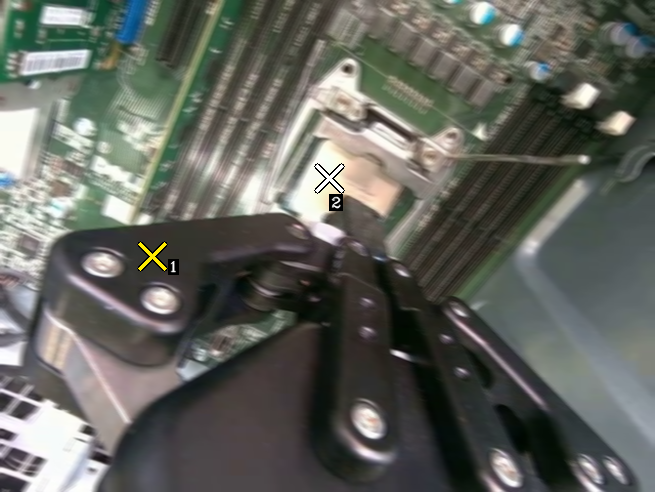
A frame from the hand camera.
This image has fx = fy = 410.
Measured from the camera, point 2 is 18.9 centimetres away.
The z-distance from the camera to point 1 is 7.6 centimetres.
